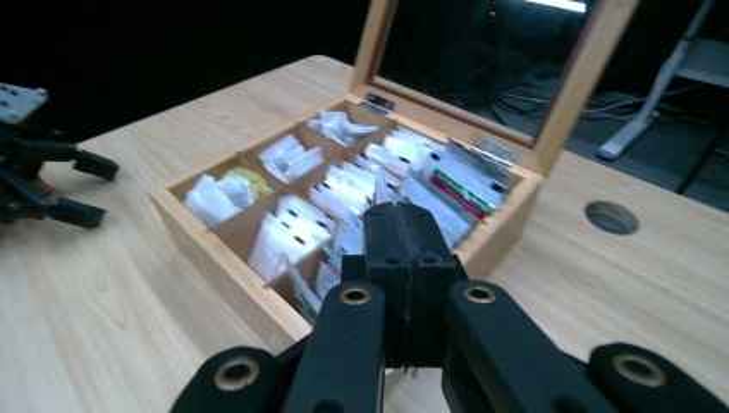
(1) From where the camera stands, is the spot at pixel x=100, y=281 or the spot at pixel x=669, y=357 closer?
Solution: the spot at pixel x=669, y=357
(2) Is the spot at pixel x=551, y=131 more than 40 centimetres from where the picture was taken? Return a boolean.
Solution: false
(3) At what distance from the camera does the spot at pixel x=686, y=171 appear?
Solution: 157.3 centimetres
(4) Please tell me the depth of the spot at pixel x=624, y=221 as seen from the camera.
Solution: 38.1 centimetres
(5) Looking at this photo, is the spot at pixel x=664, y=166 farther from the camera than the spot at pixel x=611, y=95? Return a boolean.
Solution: false
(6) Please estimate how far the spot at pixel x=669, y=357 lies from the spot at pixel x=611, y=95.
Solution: 218.3 centimetres
